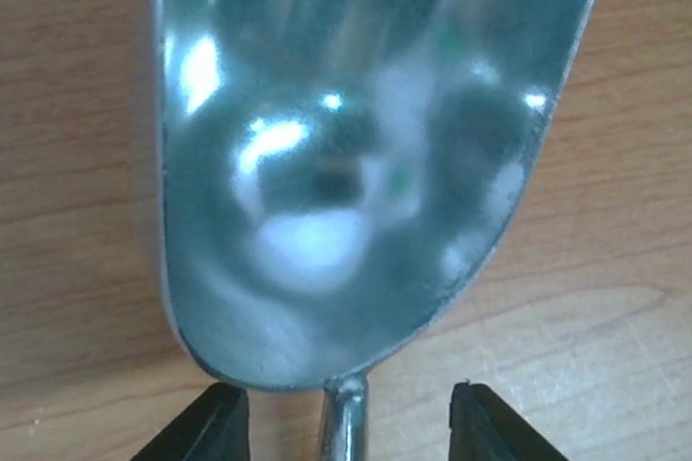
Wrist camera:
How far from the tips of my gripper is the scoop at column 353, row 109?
5.6 centimetres.
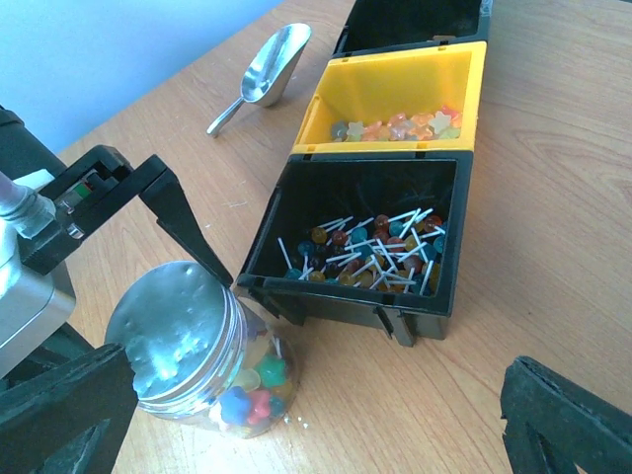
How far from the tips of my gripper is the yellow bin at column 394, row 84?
33.0 centimetres.
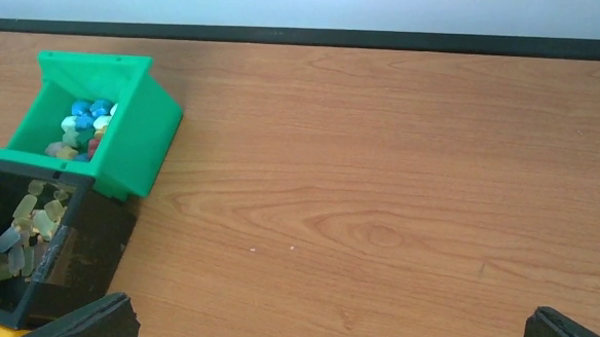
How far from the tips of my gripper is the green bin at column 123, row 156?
32.1 centimetres.
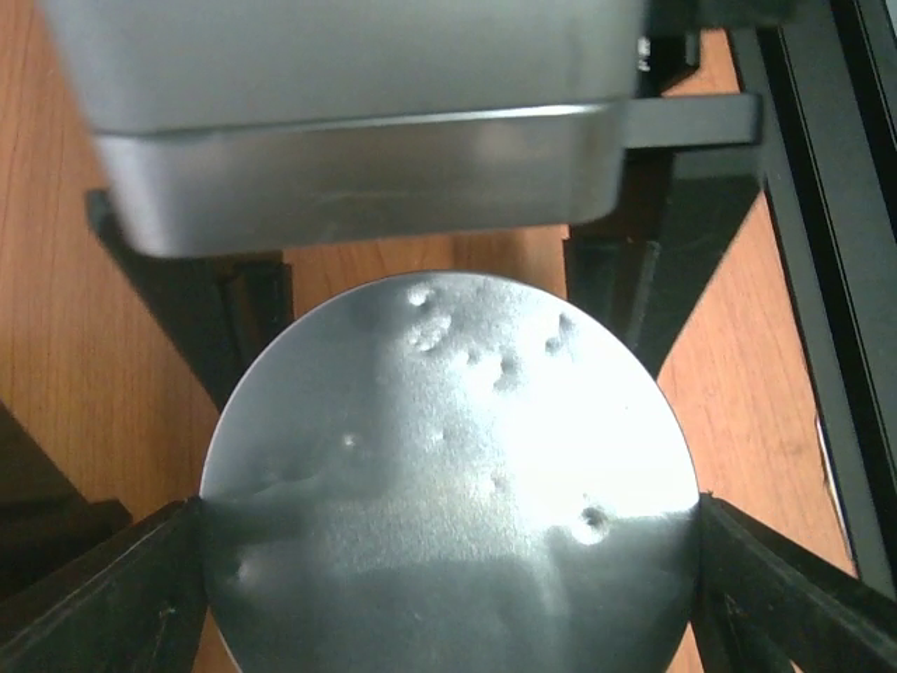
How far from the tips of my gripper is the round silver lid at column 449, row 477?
1.3 centimetres.
